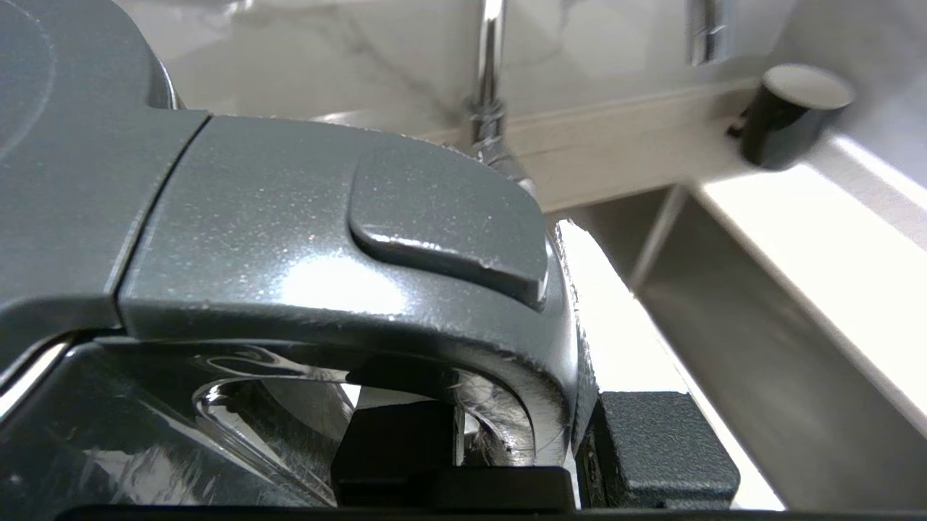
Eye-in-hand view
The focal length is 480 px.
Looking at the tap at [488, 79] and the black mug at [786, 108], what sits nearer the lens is the tap.
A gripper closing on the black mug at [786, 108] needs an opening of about 8.7 centimetres.
